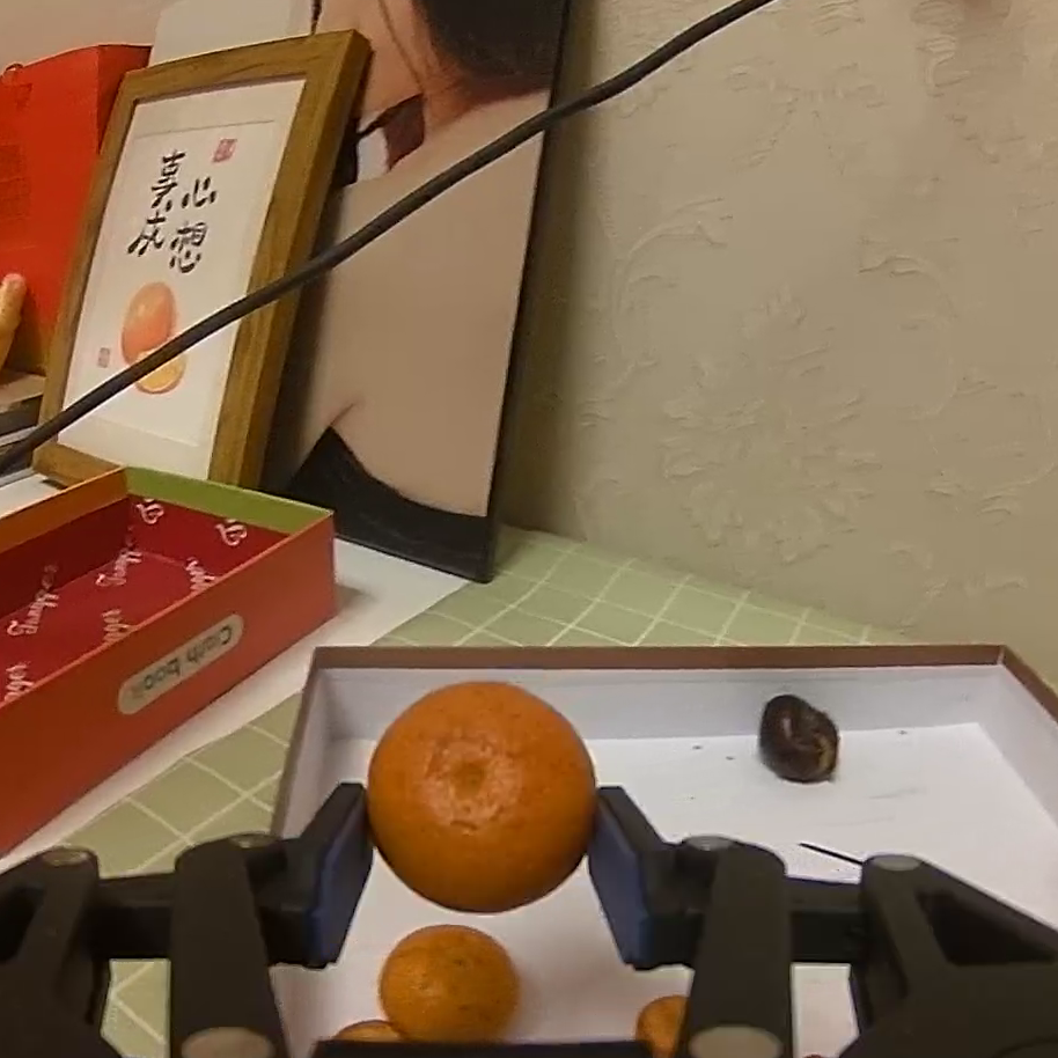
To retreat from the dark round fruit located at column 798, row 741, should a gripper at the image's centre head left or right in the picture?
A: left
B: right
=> A
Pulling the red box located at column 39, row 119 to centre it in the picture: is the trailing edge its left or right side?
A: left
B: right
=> A
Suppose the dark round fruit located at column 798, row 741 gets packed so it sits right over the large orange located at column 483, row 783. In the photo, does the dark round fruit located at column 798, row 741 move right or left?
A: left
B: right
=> A
